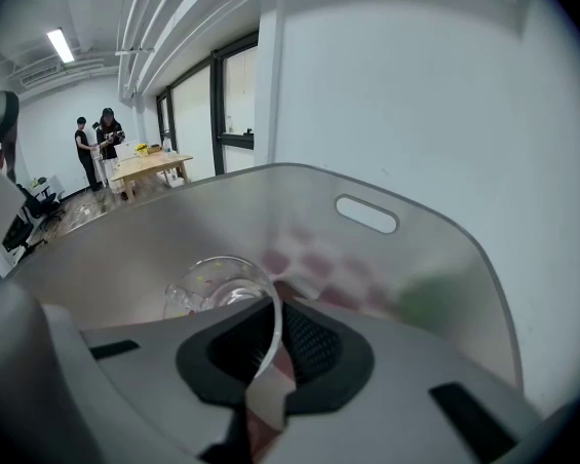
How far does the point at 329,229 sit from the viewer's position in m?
0.23

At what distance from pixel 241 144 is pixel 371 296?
4.435 ft

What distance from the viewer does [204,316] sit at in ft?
0.23

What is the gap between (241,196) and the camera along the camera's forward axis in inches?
6.85

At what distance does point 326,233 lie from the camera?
0.776ft

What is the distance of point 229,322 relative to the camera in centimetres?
6.9

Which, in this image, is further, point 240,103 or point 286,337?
point 240,103

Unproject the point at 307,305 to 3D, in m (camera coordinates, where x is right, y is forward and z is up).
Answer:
(0.011, 0.093, -0.046)

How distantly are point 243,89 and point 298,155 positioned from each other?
34.47 inches

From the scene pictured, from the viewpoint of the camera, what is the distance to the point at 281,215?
9.70 inches

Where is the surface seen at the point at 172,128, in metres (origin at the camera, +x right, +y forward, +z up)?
(-1.922, 1.809, 1.693)

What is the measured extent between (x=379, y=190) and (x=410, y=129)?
16.95 inches

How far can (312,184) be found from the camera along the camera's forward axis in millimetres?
210

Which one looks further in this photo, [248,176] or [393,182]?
[393,182]

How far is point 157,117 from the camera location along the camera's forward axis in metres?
1.95

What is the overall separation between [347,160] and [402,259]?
0.47 metres

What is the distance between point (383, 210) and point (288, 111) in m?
0.65

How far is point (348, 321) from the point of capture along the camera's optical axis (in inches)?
2.88

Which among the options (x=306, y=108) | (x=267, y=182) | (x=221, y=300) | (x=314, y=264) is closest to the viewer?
(x=221, y=300)

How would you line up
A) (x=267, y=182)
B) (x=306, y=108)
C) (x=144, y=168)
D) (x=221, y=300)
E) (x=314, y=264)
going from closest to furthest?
(x=221, y=300) → (x=267, y=182) → (x=314, y=264) → (x=306, y=108) → (x=144, y=168)

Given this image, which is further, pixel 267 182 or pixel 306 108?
pixel 306 108

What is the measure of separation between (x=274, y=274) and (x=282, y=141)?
61.2cm

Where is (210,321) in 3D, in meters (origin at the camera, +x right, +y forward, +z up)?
(-0.039, 0.067, -0.047)
